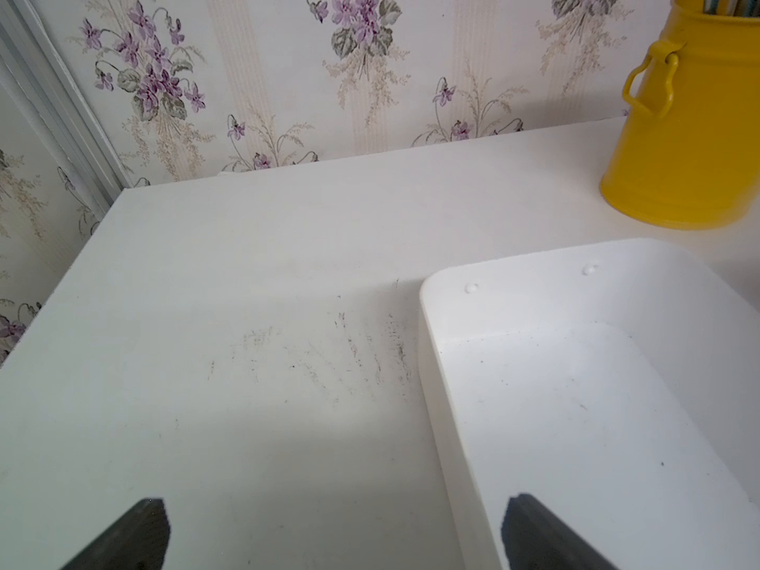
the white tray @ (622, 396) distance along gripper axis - 3.3 inches.
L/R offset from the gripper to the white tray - Right 5.8 inches.
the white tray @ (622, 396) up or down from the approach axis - Down.
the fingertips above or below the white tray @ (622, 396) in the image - Below.
